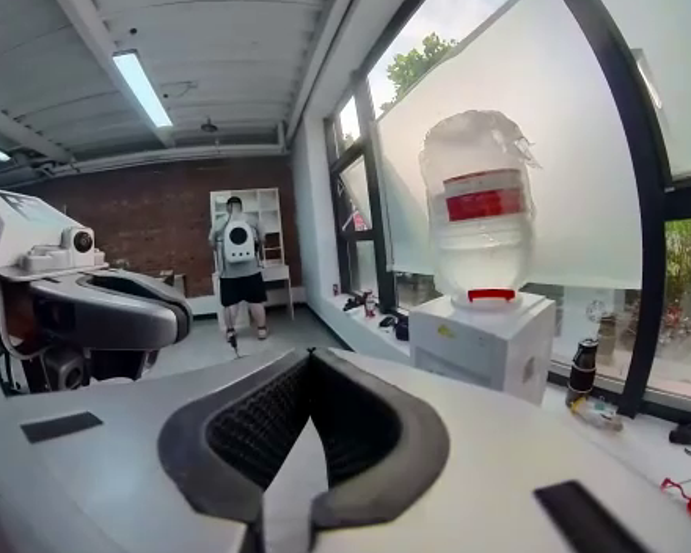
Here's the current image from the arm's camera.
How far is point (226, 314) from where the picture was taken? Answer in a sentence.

Measured from the camera, point (226, 314) is 253.0 cm away.

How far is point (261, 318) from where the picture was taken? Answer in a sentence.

Measured from the camera, point (261, 318) is 265.5 cm away.

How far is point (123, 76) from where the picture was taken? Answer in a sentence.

Measured from the camera, point (123, 76) is 97.7 cm away.

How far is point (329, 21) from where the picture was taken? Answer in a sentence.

Measured from the camera, point (329, 21) is 119.2 cm away.

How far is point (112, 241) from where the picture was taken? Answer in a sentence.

Measured from the camera, point (112, 241) is 269.7 cm away.

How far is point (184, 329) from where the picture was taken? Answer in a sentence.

Measured from the camera, point (184, 329) is 13.0 cm away.

